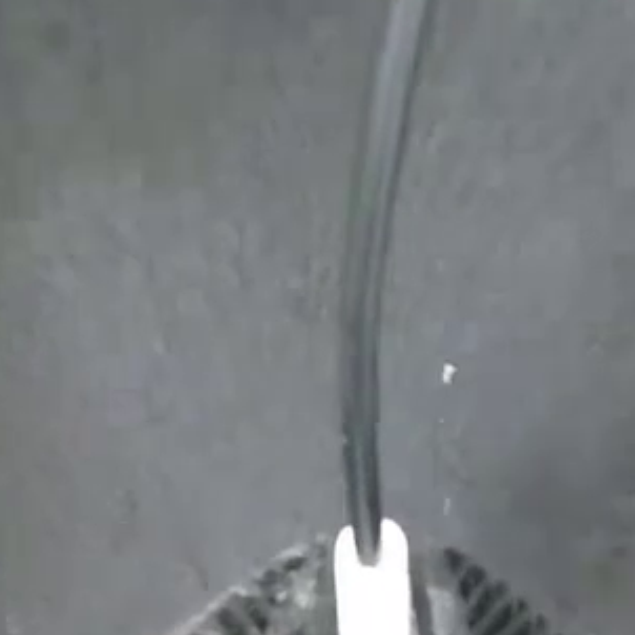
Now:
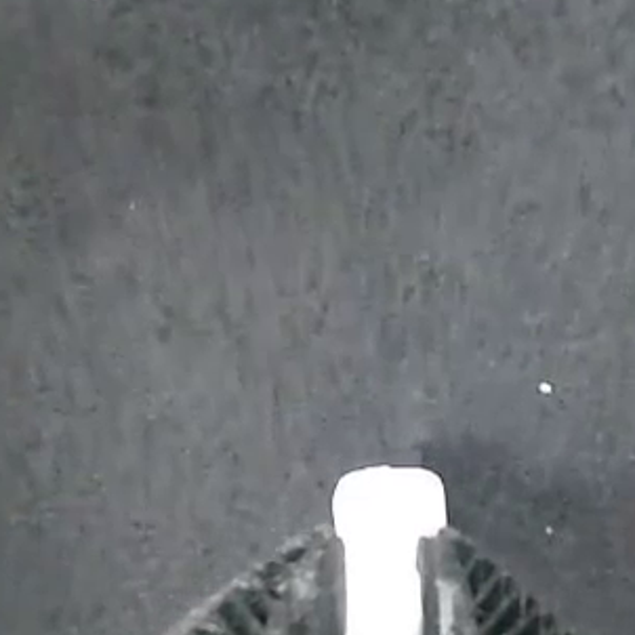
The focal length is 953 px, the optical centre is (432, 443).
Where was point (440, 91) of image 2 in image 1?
[364, 98]
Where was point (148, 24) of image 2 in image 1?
[102, 17]
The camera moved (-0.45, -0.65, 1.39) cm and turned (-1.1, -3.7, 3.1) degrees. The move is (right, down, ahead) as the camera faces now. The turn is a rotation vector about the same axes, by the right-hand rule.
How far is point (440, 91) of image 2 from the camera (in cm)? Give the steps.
Same point in image 1: (364, 98)
Lens distortion: small
Without the rotation = (364, 98) rotated by (1.1, 3.7, -3.1) degrees = (406, 81)
Disparity in x = 406 - 440 = -34 px
Pixels from centre = 406 - 432 = -26 px
Depth = (focal length * move right - pixels from centre * move ahead) / disparity = (953 * (-0.45) - (-26) * 1.39) / (-34) = (-428.85 - (-36.14)) / (-34) = -392.71 / (-34) = 11.6 cm
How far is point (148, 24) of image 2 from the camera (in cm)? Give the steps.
Same point in image 1: (102, 17)
Lens distortion: small
Without the rotation = (102, 17) rotated by (1.1, 3.7, -3.1) degrees = (144, 21)
Disparity in x = 144 - 148 = -4 px, too small to triangulate
Estimated depth ≈ 11.9 cm
